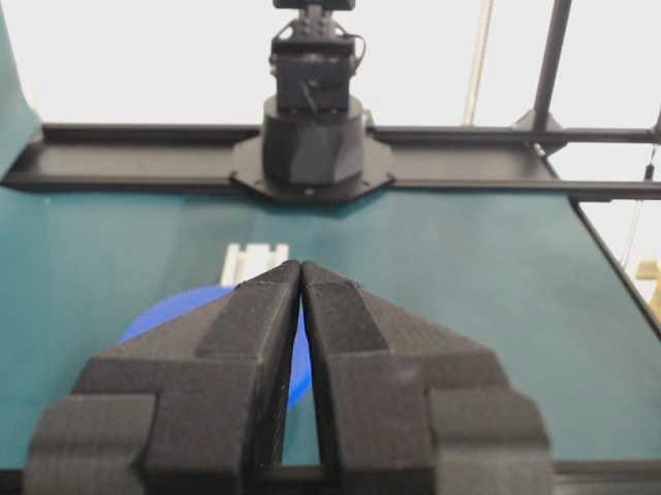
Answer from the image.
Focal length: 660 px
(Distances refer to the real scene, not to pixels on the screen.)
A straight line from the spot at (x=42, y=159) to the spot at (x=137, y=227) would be 0.26 meters long.
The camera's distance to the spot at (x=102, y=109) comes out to 1.14 meters.
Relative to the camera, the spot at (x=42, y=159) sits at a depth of 0.92 meters.
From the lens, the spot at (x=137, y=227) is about 0.77 meters away.
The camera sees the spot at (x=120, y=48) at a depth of 1.09 meters.
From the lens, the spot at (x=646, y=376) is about 0.55 meters away.
